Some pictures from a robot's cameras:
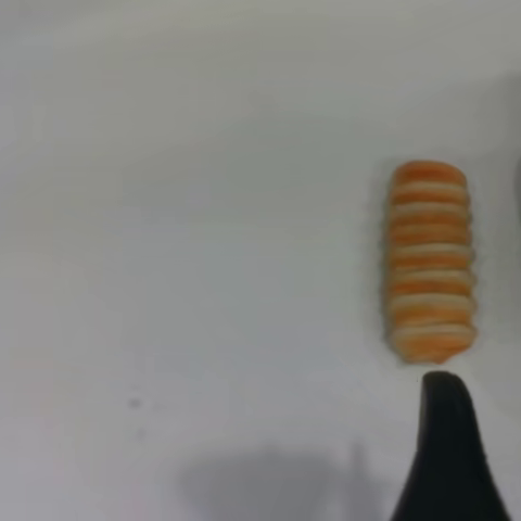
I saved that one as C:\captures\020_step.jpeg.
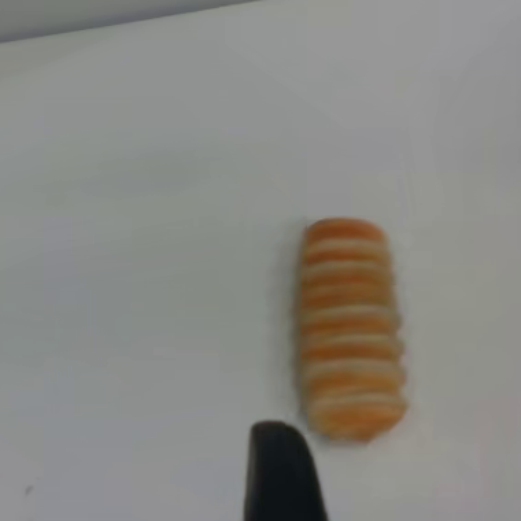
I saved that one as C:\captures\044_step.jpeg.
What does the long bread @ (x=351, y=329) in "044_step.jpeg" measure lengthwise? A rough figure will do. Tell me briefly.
Roughly 15cm at its longest.

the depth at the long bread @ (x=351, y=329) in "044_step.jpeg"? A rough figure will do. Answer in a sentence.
Its depth is about 51cm.

